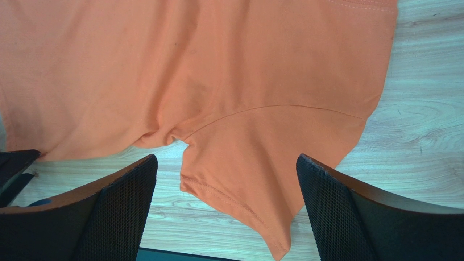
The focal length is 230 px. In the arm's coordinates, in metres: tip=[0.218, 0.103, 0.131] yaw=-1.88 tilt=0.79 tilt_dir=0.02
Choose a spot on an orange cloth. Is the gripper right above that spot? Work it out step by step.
Orange cloth: pixel (247, 78)
Where the gripper would land: (263, 130)
Offset right in the image ≈ -0.018 m
Offset up in the image ≈ 0.057 m
Image right, in the arm's axes = (cos(yaw), sin(yaw)) = (cos(-1.88), sin(-1.88)) = (-0.304, -0.953)
Image up, in the arm's axes = (-sin(yaw), cos(yaw)) = (0.953, -0.304)
Move = offset right * image right + offset up * image up = -0.018 * (-0.304, -0.953) + 0.057 * (0.953, -0.304) = (0.060, 0.000) m
New position = tip + move = (0.218, 0.103) + (0.060, 0.000) = (0.278, 0.103) m
Distance to move = sqrt(0.060^2 + 0.000^2) = 0.060 m
Lined up (within 0.02 m)? 0.060 >= 0.02, so no
